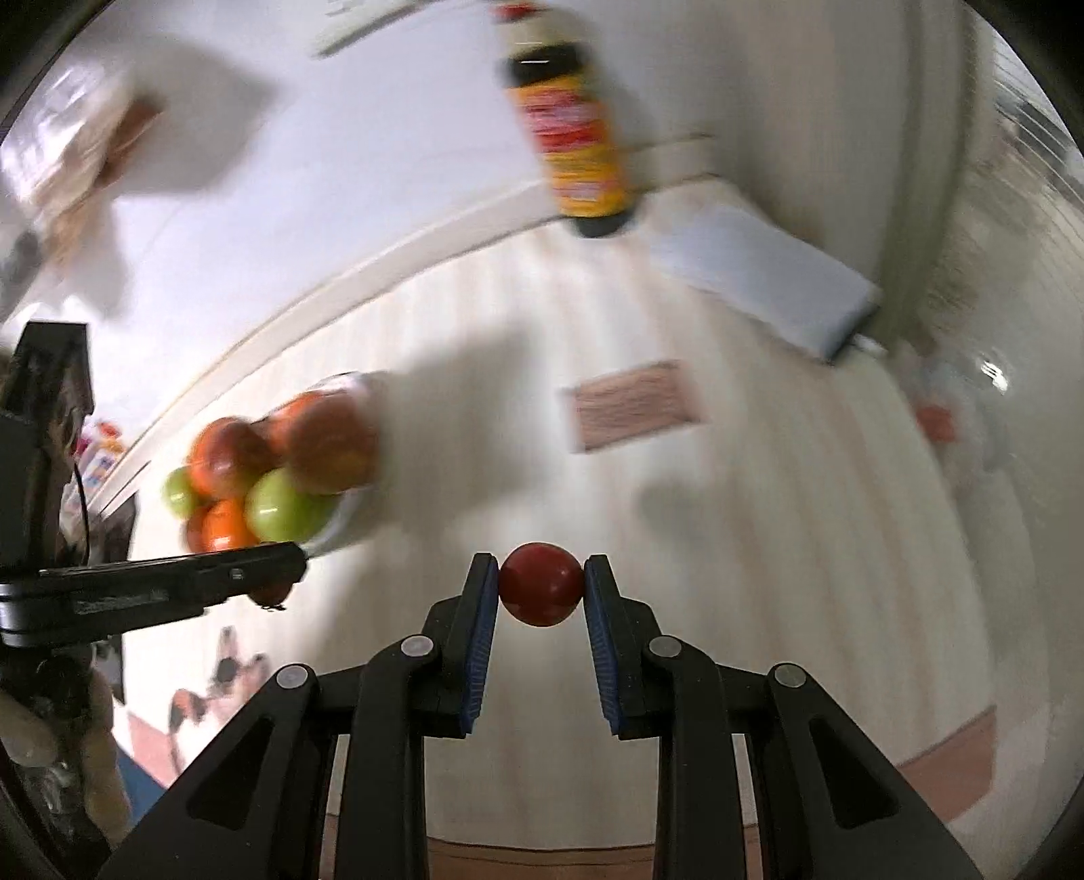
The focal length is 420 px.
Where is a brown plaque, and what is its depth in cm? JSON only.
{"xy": [641, 401], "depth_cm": 24.2}
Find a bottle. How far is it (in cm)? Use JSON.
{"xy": [585, 172], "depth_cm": 25.8}
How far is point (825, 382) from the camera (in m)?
0.205
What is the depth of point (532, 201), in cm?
33.2
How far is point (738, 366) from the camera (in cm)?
23.0
